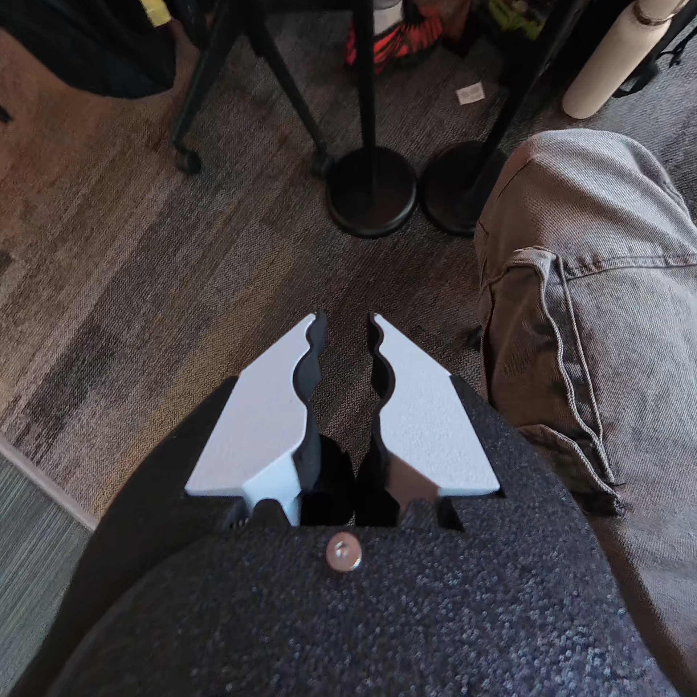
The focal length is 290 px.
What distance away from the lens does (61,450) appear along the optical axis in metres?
0.829

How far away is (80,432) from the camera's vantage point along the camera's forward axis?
2.713 feet

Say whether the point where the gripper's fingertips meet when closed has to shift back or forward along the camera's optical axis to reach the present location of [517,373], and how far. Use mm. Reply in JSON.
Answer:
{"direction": "forward", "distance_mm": 81}

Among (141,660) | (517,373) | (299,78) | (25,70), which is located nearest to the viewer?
(141,660)

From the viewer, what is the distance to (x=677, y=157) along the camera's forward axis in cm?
71.8

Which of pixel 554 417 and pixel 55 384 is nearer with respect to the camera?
pixel 554 417

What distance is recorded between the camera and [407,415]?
0.082m

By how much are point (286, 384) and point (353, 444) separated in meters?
0.705

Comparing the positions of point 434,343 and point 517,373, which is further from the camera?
point 434,343

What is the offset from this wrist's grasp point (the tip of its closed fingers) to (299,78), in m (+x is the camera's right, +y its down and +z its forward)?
(-0.138, -0.744, 0.668)

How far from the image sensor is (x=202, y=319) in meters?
0.814

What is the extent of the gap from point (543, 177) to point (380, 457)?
285 millimetres

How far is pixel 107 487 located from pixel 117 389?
270 millimetres

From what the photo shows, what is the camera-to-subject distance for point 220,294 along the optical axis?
0.813 meters

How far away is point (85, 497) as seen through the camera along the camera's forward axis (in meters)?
0.813

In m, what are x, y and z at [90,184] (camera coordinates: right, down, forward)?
(-0.763, -0.487, 0.866)

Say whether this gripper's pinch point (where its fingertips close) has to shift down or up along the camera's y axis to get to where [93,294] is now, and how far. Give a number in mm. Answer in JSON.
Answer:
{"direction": "up", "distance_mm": 142}

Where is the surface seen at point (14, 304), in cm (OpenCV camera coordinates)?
(-99.2, -13.2, 86.9)

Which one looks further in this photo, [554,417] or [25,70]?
[25,70]

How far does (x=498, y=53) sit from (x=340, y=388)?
97.4 centimetres

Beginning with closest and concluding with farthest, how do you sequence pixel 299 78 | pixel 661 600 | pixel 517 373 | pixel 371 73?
pixel 661 600
pixel 517 373
pixel 371 73
pixel 299 78

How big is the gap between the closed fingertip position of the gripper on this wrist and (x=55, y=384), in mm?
1096

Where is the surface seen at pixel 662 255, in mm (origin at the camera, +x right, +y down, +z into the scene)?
(202, -60, 188)

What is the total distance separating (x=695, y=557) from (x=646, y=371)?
0.099 meters

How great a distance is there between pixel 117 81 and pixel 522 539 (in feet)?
2.470

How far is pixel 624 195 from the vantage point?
0.212 m

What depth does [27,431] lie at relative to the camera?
842mm
